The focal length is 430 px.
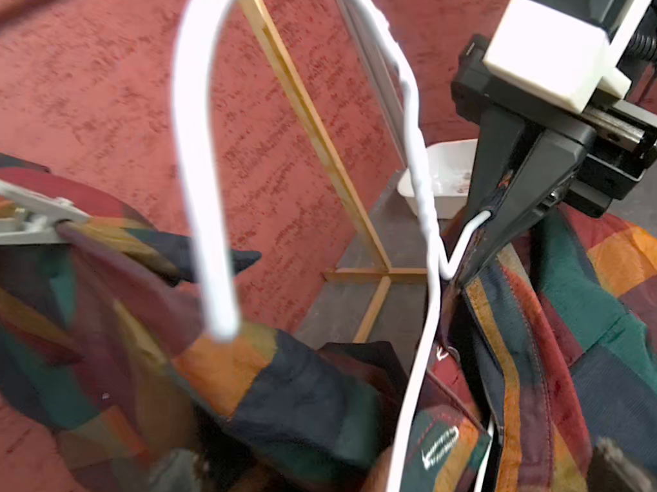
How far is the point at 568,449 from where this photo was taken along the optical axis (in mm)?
187

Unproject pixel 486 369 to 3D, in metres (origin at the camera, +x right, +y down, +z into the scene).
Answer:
(0.085, 0.061, 0.225)

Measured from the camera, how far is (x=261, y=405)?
0.21 meters

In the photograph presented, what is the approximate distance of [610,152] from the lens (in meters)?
0.18

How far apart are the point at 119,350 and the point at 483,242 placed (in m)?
0.19

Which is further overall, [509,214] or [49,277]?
[49,277]

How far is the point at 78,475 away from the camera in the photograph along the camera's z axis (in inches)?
17.97

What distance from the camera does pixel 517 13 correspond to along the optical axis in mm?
120

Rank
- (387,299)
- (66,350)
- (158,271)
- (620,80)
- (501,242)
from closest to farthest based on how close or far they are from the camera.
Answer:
(620,80)
(501,242)
(158,271)
(66,350)
(387,299)

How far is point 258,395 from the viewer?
0.21 m

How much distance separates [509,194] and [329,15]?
2.431 ft

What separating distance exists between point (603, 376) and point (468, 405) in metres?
0.08

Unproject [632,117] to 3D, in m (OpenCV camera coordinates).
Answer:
(0.132, -0.052, 0.168)

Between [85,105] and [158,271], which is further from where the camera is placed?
[85,105]

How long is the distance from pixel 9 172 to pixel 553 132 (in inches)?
9.63

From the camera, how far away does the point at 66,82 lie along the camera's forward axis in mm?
510

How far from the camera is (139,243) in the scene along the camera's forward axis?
227 mm

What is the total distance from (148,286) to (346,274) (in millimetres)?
605

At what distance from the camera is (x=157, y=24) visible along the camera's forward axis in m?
0.58

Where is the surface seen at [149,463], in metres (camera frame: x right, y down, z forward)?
(-0.159, 0.185, 0.438)

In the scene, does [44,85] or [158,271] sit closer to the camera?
[158,271]

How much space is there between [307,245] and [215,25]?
28.95 inches

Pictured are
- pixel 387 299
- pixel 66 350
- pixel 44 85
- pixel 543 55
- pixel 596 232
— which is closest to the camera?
pixel 543 55
